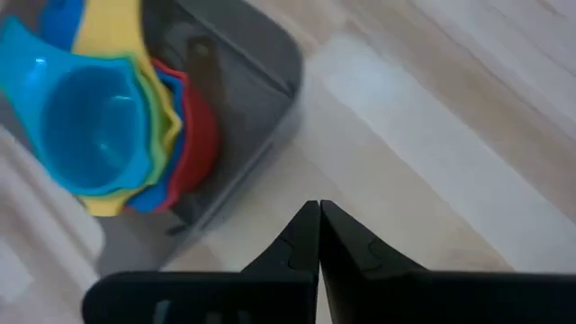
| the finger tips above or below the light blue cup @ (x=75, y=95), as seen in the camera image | Below. |
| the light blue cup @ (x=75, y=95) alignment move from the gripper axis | Left by 12.0 cm, up by 3.6 cm. |
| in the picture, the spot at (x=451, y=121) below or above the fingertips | Above. |
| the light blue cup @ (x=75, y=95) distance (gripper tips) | 13.6 cm. |
